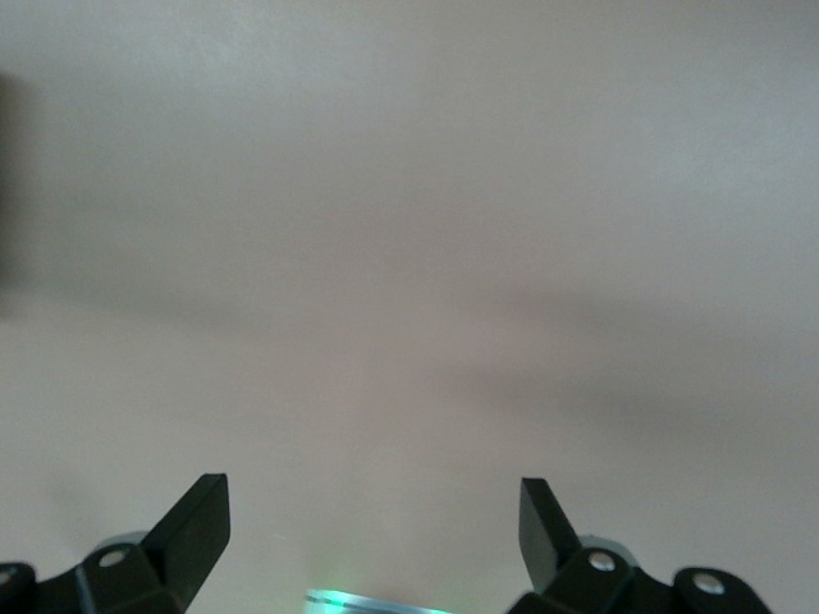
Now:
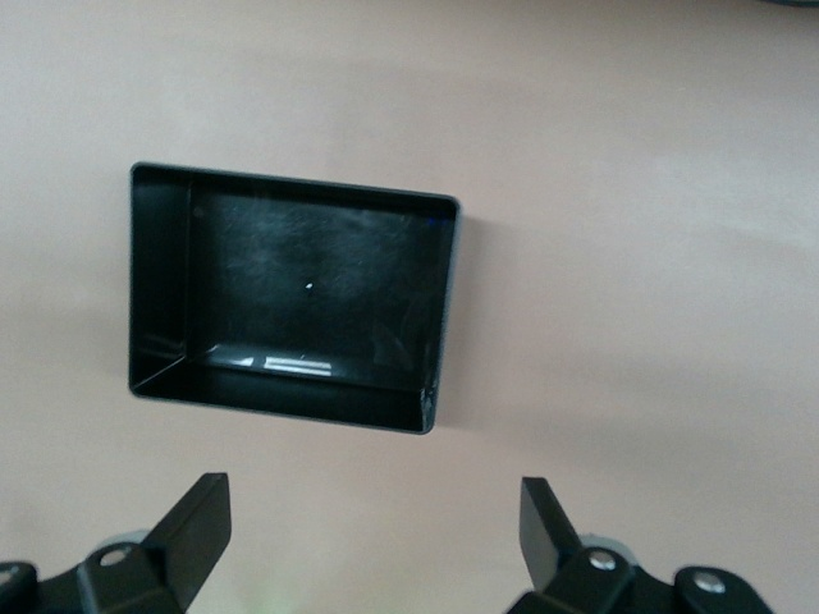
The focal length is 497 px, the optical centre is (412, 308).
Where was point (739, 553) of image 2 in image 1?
out of view
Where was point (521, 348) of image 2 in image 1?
[646, 300]
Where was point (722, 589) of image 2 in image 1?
on the gripper
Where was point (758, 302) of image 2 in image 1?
out of view
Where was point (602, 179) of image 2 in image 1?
[768, 92]
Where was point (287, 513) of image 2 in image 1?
[364, 483]
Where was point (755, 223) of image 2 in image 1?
out of view
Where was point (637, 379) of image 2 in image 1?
[777, 335]
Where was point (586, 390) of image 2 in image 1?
[716, 348]
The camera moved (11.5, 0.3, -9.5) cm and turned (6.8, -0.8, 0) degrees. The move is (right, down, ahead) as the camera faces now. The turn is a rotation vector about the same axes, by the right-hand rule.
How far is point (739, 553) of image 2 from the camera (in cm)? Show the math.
Same point in image 1: out of view, so can't triangulate
Depth ≈ 61.9 cm
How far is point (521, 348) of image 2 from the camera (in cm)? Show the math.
Same point in image 1: (646, 300)
Lens distortion: small
Corrected for the turn = (646, 300) rotated by (-6.8, 0.8, 0) degrees = (656, 359)
Shift in x = 656 - 521 = 135 px
Pixels from centre = 656 - 412 = 244 px
Depth = (focal length × move right - pixels from centre × move ahead) / shift = (497 × 11.5 - 244 × (-9.5)) / 135 = (5715.5 - (-2318)) / 135 = 8033.5 / 135 = 59.5 cm
